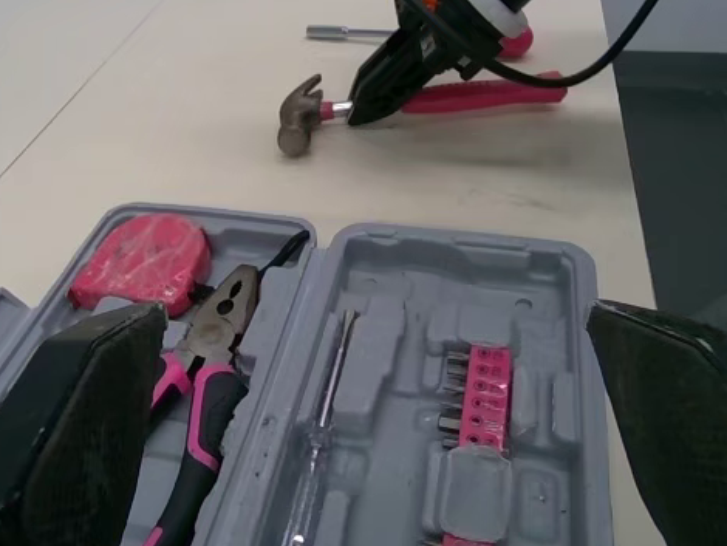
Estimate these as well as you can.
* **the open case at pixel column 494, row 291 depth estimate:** 28 centimeters.
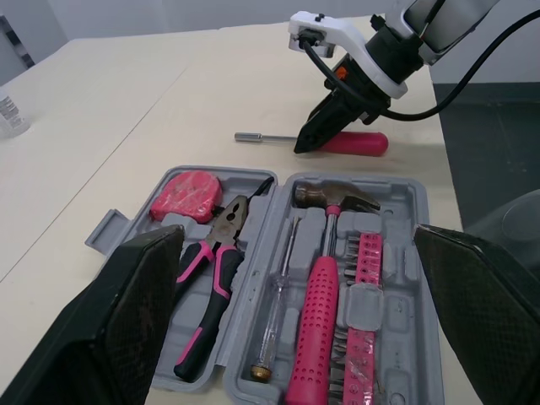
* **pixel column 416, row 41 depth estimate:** 26 centimeters.
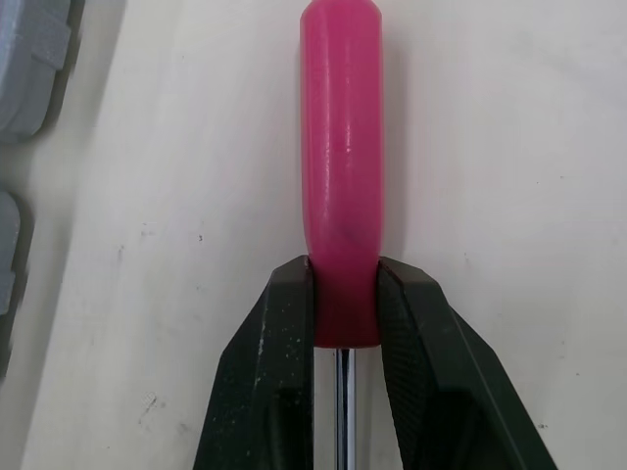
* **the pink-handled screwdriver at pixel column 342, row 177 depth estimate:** 9 centimeters.
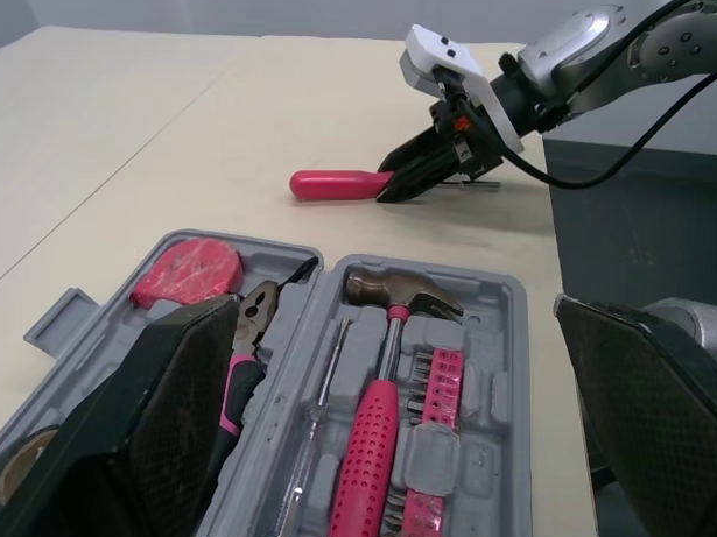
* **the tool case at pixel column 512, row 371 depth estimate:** 24 centimeters.
